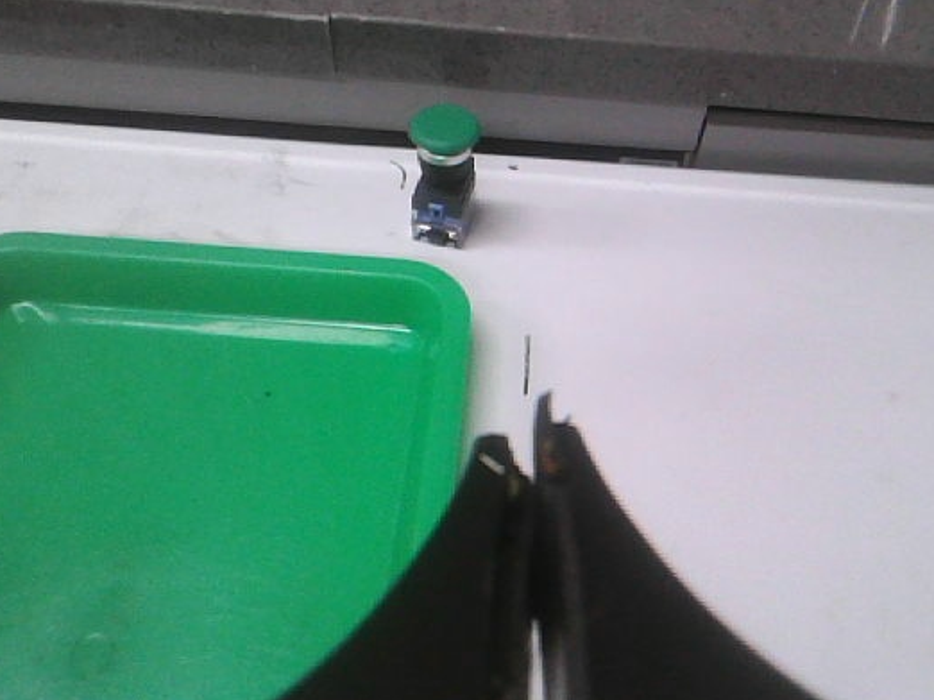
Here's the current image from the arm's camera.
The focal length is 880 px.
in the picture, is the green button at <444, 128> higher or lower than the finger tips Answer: higher
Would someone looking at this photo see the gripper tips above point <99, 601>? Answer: yes
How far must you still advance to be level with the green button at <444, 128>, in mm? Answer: about 359 millimetres
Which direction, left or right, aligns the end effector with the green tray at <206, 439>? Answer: left
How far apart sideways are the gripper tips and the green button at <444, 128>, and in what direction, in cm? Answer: left: 4.2 centimetres
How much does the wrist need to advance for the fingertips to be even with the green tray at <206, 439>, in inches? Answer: about 9.9 inches
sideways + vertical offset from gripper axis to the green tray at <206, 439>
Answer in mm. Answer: left: 146 millimetres / down: 149 millimetres
